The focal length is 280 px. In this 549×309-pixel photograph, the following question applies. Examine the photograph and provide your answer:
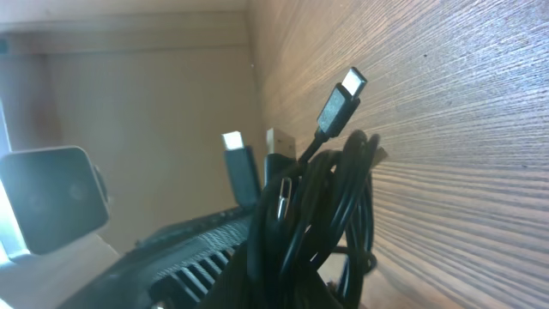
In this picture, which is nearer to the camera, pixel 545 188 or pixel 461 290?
pixel 545 188

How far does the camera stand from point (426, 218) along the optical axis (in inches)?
9.88

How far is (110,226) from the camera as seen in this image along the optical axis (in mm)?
849

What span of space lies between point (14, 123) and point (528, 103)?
112.5 centimetres

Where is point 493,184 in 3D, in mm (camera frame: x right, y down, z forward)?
(150, 20, 186)

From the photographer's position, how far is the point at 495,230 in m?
0.189

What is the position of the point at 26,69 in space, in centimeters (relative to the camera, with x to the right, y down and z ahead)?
(-72.6, -25.1, 81.5)

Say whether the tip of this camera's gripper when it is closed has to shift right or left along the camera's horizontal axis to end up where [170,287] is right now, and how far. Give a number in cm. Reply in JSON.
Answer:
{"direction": "left", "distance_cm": 3.9}

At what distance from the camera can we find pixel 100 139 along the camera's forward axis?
2.755ft

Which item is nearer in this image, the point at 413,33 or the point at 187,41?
the point at 413,33

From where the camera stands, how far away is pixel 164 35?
2.808 feet

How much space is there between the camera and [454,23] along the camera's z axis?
0.195 meters

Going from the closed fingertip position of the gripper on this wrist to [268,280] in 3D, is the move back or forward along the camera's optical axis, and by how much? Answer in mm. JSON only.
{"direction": "back", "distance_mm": 17}

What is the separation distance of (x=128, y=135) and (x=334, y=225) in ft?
2.926

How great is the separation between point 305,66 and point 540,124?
358 millimetres

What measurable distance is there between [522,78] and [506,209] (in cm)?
8.3

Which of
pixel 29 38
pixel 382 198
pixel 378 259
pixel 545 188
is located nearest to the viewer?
pixel 545 188

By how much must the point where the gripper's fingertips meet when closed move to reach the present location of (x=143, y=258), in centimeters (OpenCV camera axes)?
(-4.8, 0.5, 1.0)

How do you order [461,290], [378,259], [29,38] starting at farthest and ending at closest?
[29,38], [378,259], [461,290]

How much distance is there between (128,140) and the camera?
848mm

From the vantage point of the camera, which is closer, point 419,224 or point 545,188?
point 545,188

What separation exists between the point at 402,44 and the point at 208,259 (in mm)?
243

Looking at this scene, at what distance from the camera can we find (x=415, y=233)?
26.9 cm

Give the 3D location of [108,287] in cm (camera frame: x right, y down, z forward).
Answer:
(-5.8, 4.8, 9.9)

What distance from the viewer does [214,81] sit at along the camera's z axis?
87.8cm

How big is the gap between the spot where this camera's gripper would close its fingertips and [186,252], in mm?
33
